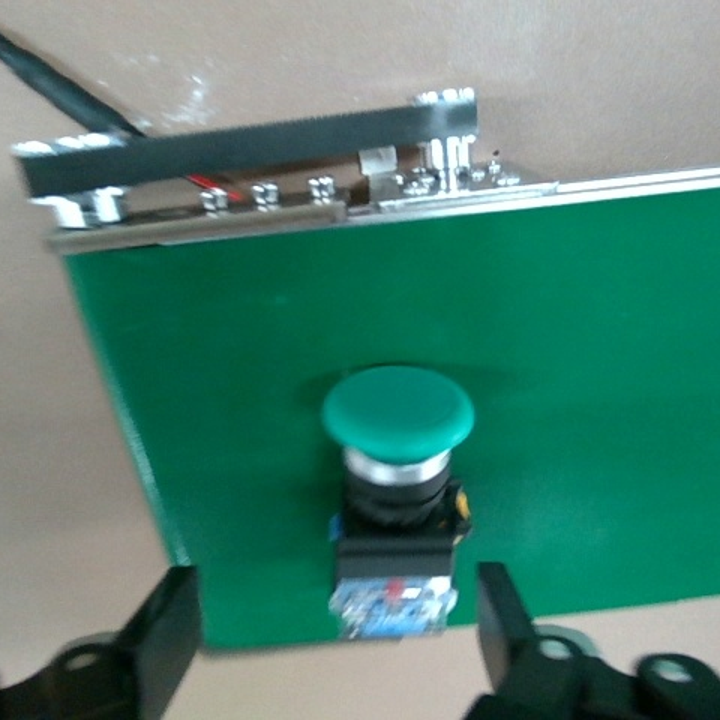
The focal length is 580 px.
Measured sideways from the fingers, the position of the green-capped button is 0.7 inches to the right.
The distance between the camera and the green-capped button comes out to 6.3 inches.
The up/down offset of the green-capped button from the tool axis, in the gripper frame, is 2.0 inches up.
